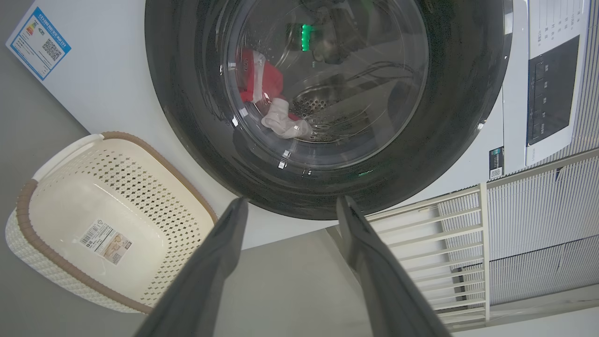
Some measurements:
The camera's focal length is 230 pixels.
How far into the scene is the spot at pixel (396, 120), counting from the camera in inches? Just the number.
14.6
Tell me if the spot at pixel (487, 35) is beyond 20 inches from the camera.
no
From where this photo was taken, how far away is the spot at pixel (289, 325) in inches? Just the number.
34.7
